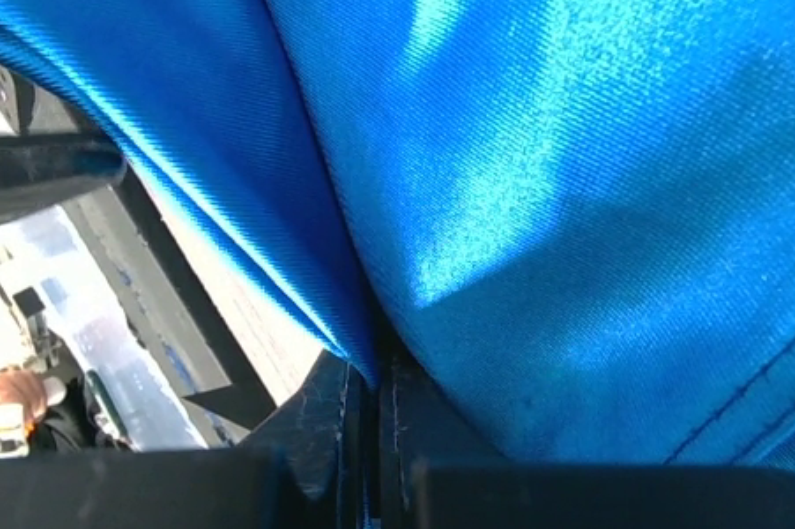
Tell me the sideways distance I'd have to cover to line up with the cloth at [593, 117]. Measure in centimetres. 2.6 centimeters to the right, approximately.
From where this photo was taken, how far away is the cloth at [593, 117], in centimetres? Its depth is about 7.8 centimeters.
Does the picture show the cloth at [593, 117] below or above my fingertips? The cloth at [593, 117] appears above the fingertips in the picture.
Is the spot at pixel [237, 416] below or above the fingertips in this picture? In the picture, the spot at pixel [237, 416] is below the fingertips.
